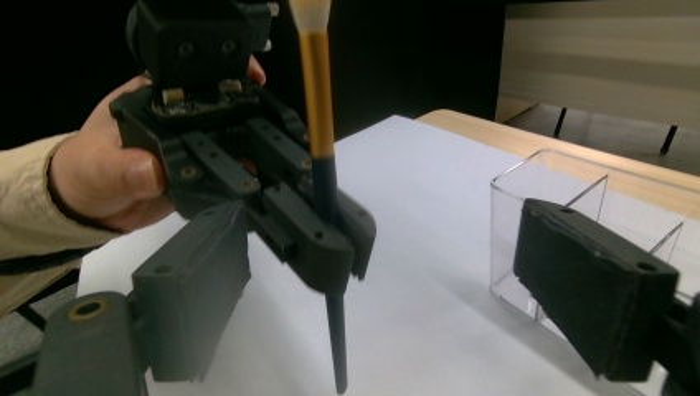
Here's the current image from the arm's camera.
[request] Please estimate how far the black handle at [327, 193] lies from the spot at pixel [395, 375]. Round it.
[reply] Roughly 18 cm
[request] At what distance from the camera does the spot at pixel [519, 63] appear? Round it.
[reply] Roughly 152 cm
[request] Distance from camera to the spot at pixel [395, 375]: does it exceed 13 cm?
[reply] Yep
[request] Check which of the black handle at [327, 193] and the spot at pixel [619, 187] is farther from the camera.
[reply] The spot at pixel [619, 187]
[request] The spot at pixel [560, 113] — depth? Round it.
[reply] Roughly 187 cm
